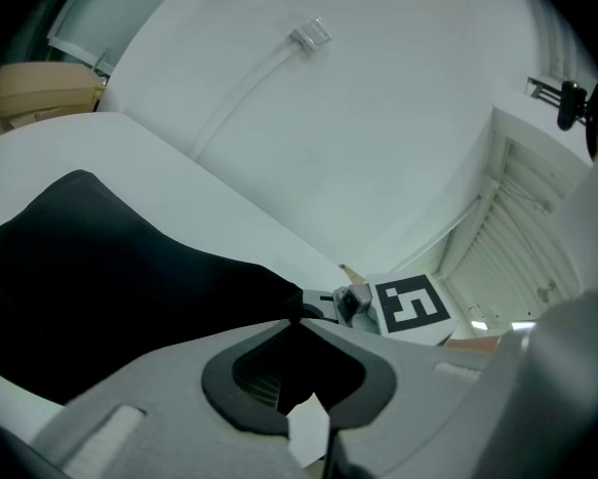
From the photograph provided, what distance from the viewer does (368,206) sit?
0.77 meters

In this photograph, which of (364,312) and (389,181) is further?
(389,181)

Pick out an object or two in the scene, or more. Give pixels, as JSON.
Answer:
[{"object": "cloth bag", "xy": [105, 281]}, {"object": "desk", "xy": [125, 168]}]

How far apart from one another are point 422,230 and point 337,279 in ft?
3.57

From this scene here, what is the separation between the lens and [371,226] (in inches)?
35.32

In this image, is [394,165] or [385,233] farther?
[385,233]

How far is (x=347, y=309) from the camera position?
14.4 centimetres

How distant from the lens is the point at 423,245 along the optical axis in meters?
1.43

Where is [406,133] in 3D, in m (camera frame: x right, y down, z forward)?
(0.472, -0.467, 0.526)

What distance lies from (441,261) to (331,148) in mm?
4190

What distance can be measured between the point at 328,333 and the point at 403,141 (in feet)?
2.67

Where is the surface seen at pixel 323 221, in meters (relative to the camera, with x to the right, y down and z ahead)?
(0.120, -0.091, 0.747)

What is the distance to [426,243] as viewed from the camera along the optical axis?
1.44 metres

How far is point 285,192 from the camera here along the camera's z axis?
23.05 inches

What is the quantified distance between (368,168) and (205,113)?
2.080 feet

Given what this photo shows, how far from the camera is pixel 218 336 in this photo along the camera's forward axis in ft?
0.24

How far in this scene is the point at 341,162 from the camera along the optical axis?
0.56m

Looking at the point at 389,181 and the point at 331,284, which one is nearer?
the point at 331,284
